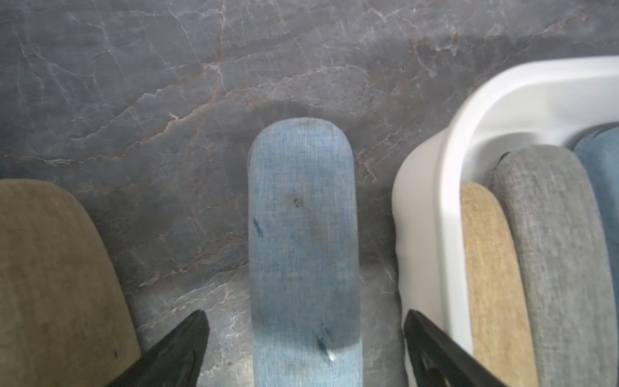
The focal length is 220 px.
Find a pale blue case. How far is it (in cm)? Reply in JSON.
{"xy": [300, 217], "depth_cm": 11.0}
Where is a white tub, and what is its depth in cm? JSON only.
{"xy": [449, 201], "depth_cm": 7.9}
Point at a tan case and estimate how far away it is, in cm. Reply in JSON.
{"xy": [50, 268], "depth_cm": 8.7}
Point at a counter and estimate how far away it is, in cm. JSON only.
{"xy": [134, 83], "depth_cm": 13.5}
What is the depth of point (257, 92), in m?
0.145
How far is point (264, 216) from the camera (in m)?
0.111
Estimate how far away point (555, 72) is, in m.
0.087
